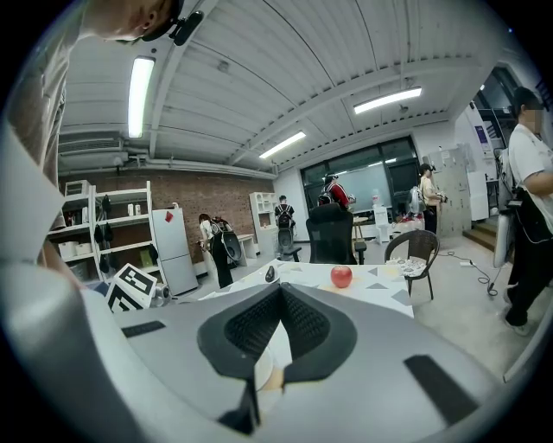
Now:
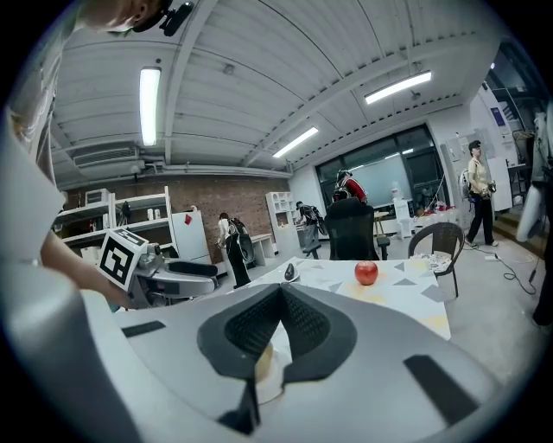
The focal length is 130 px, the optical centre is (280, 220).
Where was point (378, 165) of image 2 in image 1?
[361, 172]
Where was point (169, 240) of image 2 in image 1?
[149, 238]
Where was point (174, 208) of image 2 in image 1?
[155, 204]
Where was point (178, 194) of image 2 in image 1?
[160, 189]
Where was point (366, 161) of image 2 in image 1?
[350, 167]
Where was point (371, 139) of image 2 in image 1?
[356, 147]
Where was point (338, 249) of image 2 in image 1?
[317, 252]
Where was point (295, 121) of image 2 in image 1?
[284, 124]
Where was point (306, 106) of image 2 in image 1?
[296, 111]
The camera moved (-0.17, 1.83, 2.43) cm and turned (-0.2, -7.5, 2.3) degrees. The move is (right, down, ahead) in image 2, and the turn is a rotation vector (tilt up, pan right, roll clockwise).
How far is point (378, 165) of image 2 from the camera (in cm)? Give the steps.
Same point in image 1: (361, 172)
Lens distortion: too large to triangulate
Depth ≈ 293.9 cm
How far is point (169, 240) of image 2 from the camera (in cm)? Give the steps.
Same point in image 1: (149, 238)
Lens distortion: too large to triangulate
Depth ≈ 213.9 cm
